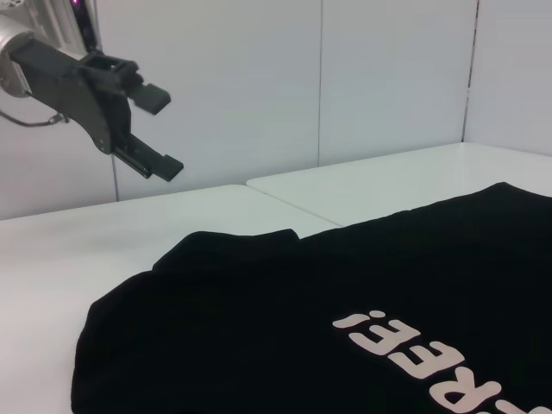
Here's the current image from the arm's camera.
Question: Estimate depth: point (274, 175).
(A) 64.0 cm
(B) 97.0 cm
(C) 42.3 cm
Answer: B

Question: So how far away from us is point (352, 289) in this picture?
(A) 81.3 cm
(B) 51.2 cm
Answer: B

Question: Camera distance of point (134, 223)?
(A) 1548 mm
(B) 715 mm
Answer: B

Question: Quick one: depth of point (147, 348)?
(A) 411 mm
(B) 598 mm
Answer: A

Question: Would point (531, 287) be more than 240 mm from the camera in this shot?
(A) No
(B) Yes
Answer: B

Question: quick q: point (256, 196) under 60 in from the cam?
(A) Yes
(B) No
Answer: A

